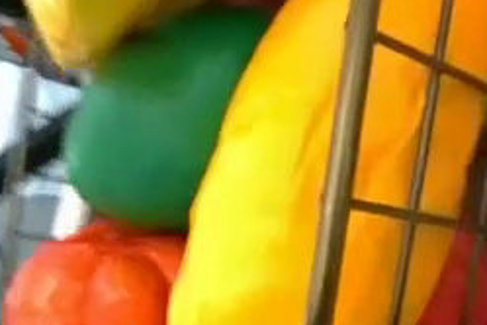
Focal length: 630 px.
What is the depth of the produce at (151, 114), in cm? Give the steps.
Real size ≈ 6.6 cm
Opposite edges: (111, 215), (193, 12)
Size in pixels = √((193 − 111)² + (215 − 12)²) = 219 px
Distance = focal length × real size ÷ size in pixels = 630 × 6.6 ÷ 219 = 19.0 cm
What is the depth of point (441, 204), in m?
0.147
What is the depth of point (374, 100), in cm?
14.0
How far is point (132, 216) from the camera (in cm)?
19.9
